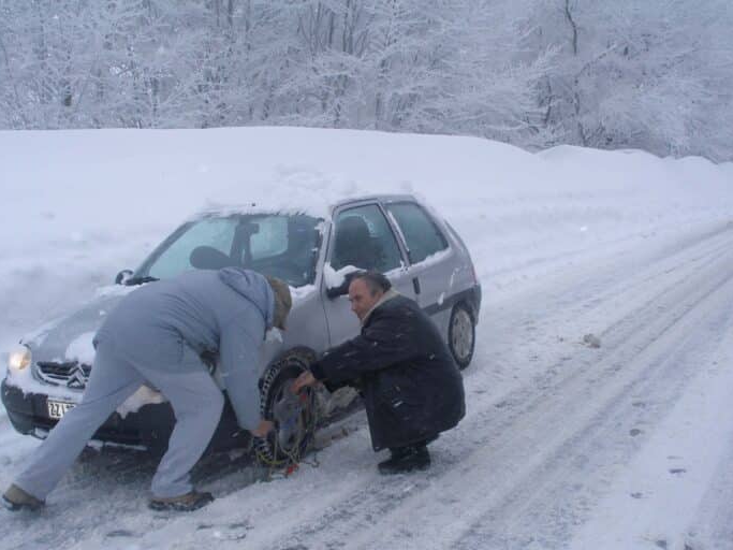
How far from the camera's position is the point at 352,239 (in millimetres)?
5308

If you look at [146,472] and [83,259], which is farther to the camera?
[83,259]

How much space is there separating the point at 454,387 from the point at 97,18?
510 inches

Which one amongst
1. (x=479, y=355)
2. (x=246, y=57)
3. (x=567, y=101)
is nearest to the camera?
(x=479, y=355)

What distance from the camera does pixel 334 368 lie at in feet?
13.3

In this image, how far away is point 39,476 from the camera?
12.0 feet

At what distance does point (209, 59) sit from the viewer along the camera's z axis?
56.9ft

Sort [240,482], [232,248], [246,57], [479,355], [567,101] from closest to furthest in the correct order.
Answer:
1. [240,482]
2. [232,248]
3. [479,355]
4. [246,57]
5. [567,101]

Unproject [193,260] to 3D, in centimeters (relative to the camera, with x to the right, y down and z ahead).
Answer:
(-122, -10, 506)

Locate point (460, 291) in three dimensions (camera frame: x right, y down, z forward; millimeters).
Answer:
(847, 149, 6449)

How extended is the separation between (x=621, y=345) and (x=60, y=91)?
12.8 metres

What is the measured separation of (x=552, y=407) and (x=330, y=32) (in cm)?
1735

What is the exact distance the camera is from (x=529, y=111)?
73.1ft

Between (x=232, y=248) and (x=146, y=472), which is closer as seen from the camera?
(x=146, y=472)

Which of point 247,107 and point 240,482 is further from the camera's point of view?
point 247,107

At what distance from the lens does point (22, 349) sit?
170 inches

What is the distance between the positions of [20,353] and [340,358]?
194 centimetres

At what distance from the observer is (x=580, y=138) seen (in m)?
31.1

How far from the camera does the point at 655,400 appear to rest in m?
5.39

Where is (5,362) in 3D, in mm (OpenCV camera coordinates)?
(-2886, 700, 5710)

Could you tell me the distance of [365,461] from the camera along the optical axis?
4489 millimetres

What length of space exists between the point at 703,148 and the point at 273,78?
76.3ft

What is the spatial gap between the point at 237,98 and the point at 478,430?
15.9 metres
